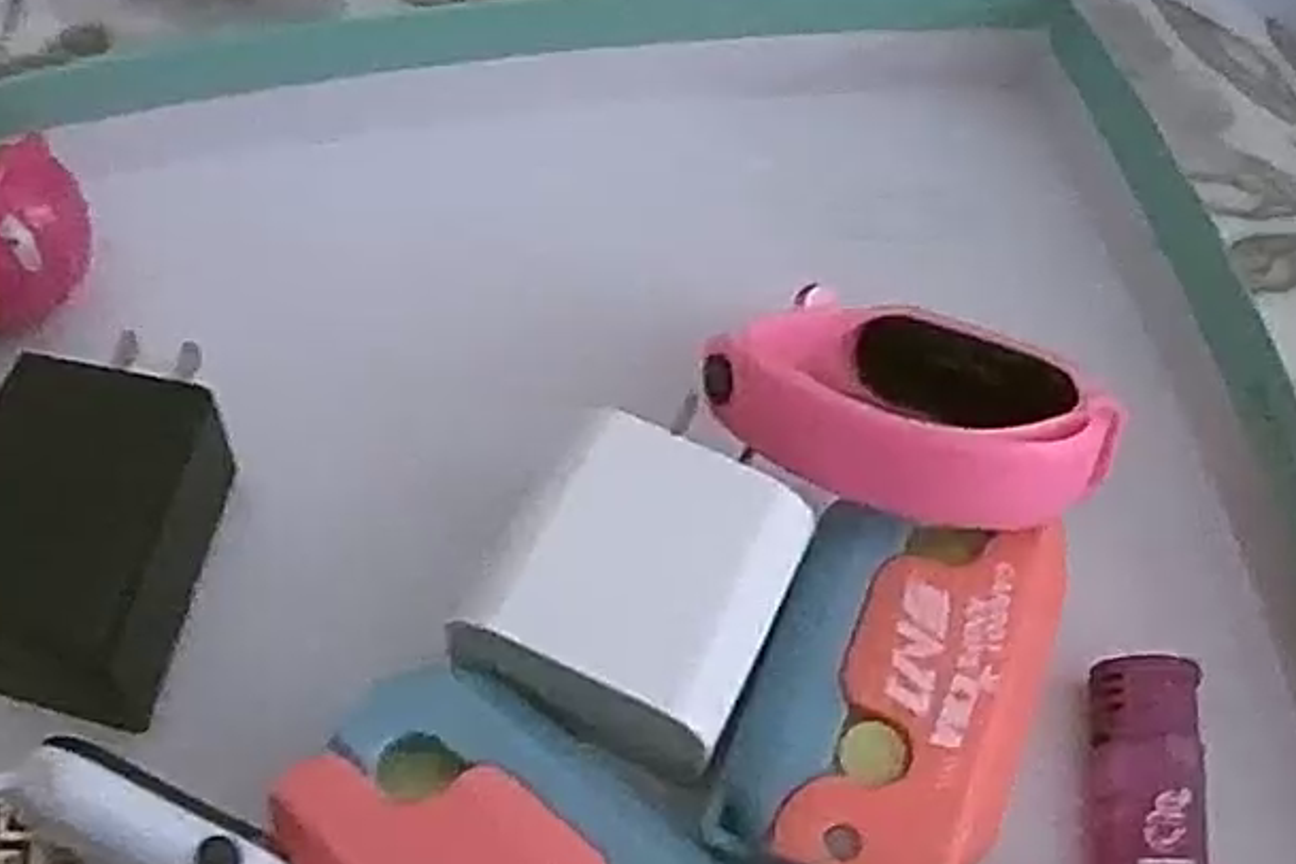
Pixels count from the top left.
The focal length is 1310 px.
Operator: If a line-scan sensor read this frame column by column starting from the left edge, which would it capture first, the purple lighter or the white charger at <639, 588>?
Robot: The white charger.
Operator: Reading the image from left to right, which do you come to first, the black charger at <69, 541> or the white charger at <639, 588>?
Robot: The black charger.
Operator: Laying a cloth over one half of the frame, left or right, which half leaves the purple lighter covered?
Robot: Right.
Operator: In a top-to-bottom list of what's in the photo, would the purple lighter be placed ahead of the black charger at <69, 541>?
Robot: No.
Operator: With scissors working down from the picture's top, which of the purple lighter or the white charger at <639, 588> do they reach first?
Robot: The white charger.
